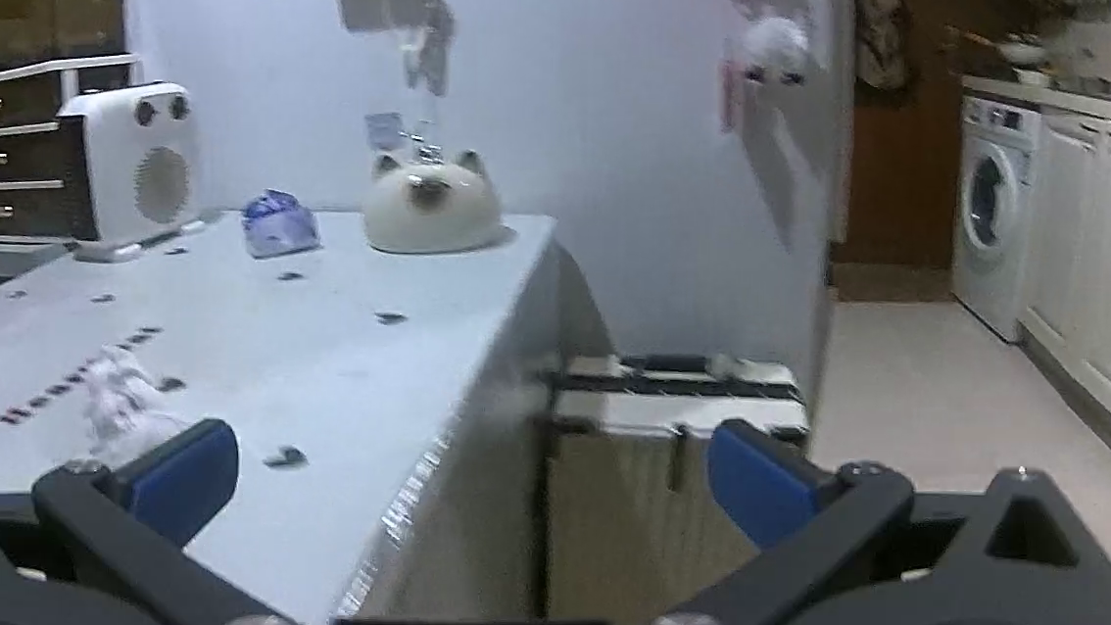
Input: Seen from the camera, which direction should I sweep my arm to get from the white fan heater over to the washer at 998,133: left or right?
Output: right
Input: If this image were shown on a transparent display and viewed from its front, is the washer at 998,133 to the right or left of the white fan heater?
Output: right
Input: Would the white fan heater need a longer hook than the washer at 998,133 to pull it in to the camera?
Output: no
Input: If the white fan heater were put where the washer at 998,133 is and the washer at 998,133 where the white fan heater is, would the washer at 998,133 be moving away from the camera?
Output: no
